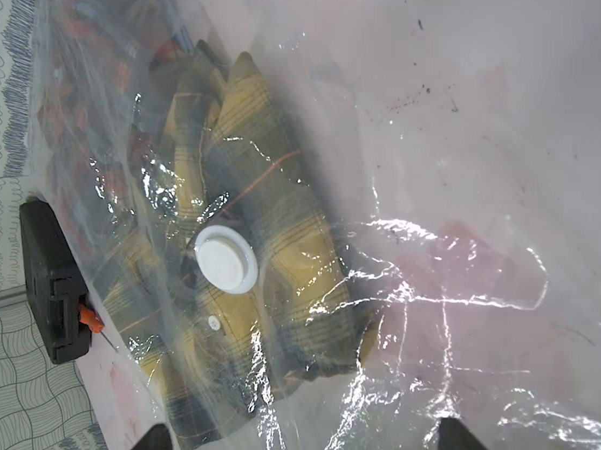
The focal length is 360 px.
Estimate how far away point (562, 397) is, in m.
0.172
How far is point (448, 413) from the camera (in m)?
0.214
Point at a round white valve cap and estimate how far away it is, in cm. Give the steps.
Pixel: (227, 262)
Edge pixels: (199, 233), (252, 286)
Span in the image = √((252 − 199)² + (286 − 233)²) = 75 px
Real span ≈ 5.4 cm
Depth = focal length × real span / span in the image = 360 × 5.4 / 75 = 25.9 cm
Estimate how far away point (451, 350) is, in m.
0.205
